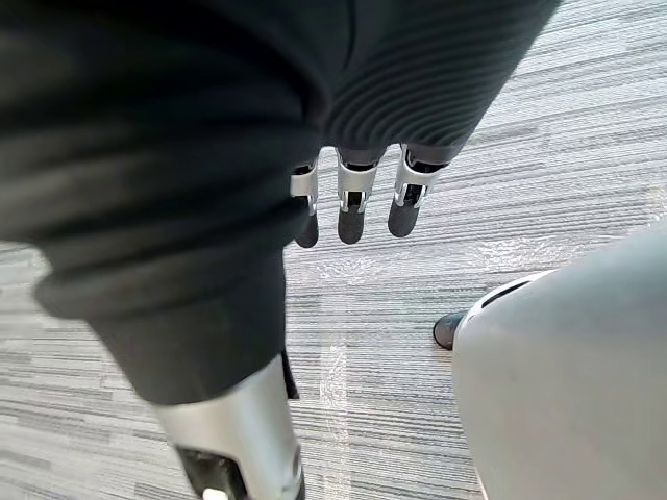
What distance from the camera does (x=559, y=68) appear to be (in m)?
0.515

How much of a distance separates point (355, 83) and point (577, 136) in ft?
1.945

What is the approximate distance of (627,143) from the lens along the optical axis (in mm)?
468

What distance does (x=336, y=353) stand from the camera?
583mm

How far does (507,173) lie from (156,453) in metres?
0.900

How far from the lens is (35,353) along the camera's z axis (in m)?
0.908

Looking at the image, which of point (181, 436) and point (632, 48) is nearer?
point (181, 436)

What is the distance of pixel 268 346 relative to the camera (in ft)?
0.218

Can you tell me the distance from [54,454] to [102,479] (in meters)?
0.197

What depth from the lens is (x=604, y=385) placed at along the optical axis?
138mm

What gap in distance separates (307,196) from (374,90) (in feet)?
0.232

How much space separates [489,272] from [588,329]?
397mm

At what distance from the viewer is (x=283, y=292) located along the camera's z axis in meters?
0.071

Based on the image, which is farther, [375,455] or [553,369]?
[375,455]

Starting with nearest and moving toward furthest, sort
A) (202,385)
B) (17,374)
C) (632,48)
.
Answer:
(202,385) < (632,48) < (17,374)

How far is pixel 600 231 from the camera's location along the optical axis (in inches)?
18.39

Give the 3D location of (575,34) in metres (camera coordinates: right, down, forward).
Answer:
(0.412, -0.378, 0.512)

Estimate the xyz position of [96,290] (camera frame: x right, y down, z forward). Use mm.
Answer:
(-34, 4, 47)

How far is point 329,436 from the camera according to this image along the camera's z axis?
0.566 meters

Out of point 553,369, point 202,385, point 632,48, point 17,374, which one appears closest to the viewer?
point 202,385

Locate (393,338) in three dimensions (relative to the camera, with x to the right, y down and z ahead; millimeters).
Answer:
(118, 130, 551)

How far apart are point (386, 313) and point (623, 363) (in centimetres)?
43.6
